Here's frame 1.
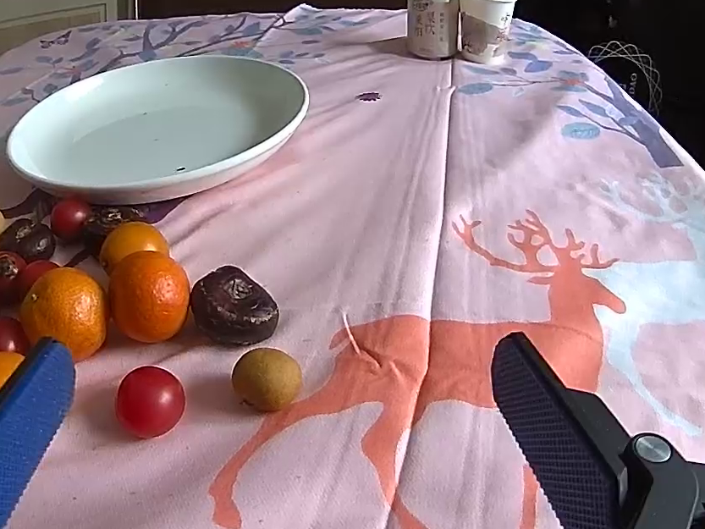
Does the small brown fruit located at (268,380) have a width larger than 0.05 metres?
nope
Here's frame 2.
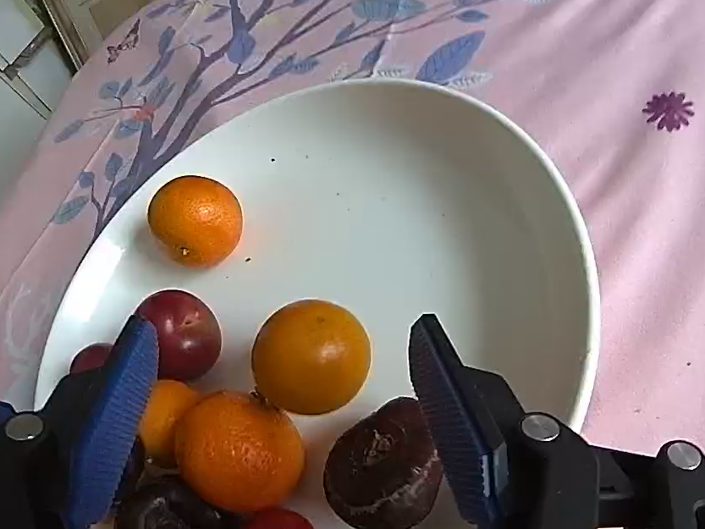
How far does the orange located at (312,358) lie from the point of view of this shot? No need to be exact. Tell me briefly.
Roughly 0.15 metres.
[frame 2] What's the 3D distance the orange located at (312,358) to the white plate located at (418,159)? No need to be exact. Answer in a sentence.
I get 0.12 metres.
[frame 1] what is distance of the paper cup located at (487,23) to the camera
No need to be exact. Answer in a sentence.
The camera is 0.56 metres from the paper cup located at (487,23).
